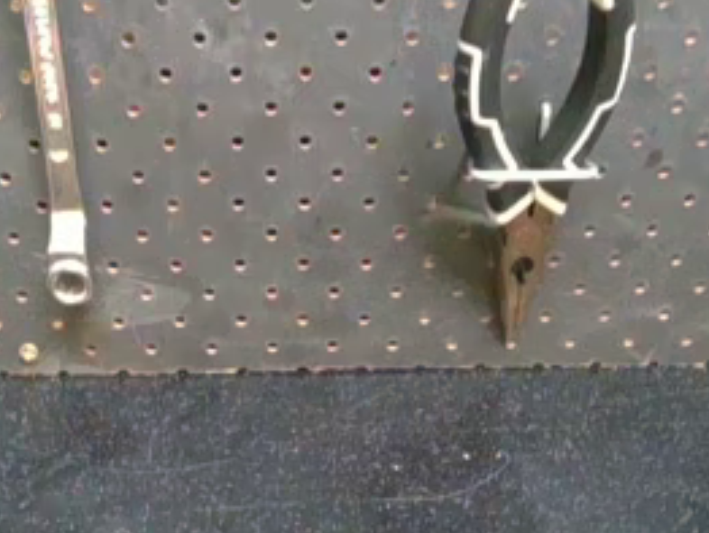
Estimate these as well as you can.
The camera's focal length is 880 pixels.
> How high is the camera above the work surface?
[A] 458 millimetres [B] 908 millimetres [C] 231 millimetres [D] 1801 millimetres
[C] 231 millimetres
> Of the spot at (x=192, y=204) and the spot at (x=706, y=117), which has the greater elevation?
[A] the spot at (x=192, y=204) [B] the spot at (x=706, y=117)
[B] the spot at (x=706, y=117)
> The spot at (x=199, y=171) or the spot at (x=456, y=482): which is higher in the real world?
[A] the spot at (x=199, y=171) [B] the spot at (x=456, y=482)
[A] the spot at (x=199, y=171)
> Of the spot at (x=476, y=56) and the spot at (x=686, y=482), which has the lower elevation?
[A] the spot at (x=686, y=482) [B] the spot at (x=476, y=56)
[A] the spot at (x=686, y=482)
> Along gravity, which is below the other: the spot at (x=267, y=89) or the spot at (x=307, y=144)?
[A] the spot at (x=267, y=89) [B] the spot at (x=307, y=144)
[B] the spot at (x=307, y=144)
